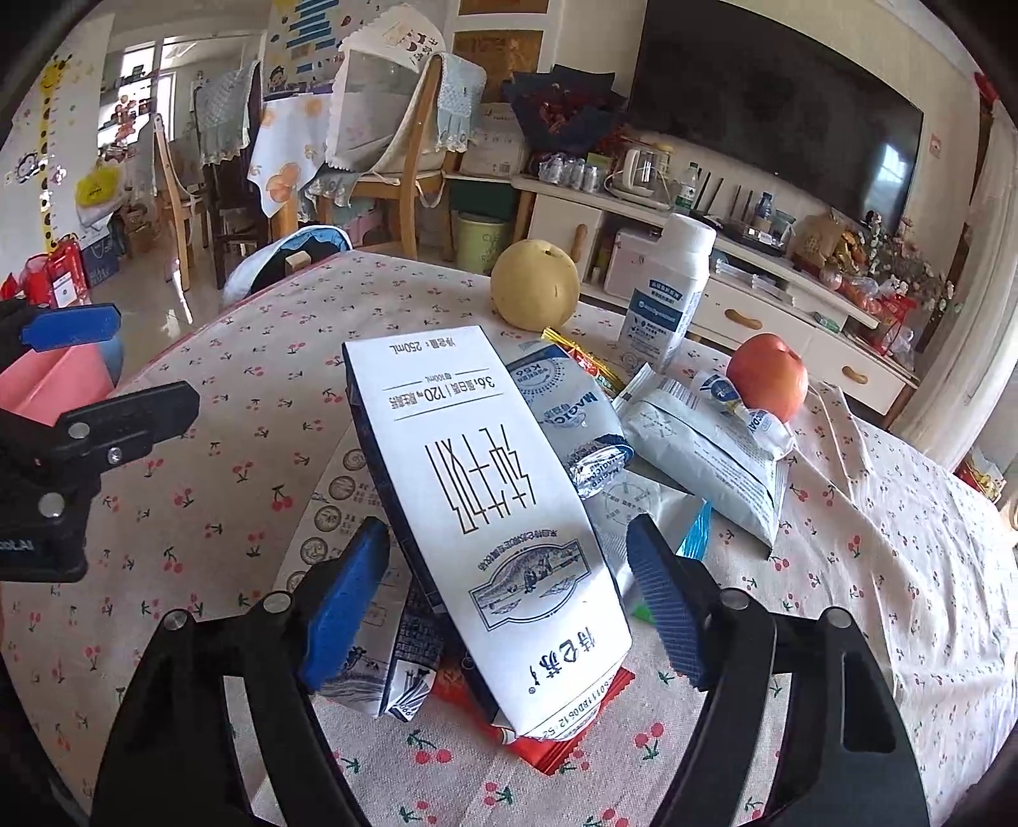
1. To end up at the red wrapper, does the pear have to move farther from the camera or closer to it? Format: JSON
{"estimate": "closer"}
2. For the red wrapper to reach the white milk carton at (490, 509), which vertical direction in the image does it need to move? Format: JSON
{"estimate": "up"}
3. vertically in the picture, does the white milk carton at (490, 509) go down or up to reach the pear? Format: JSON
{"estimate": "up"}
